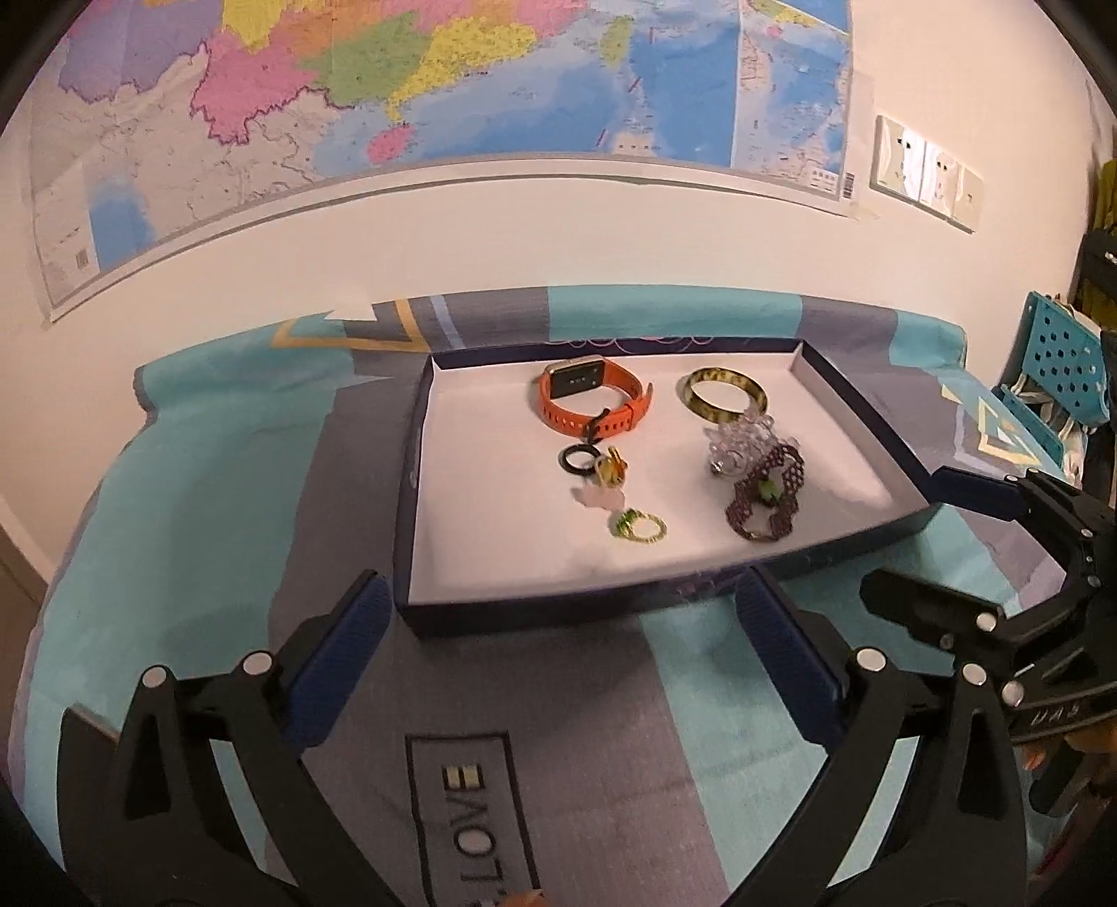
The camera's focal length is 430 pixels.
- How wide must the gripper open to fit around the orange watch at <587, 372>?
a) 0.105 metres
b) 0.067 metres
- b
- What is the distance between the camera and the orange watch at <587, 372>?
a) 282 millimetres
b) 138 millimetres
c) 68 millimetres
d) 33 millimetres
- a
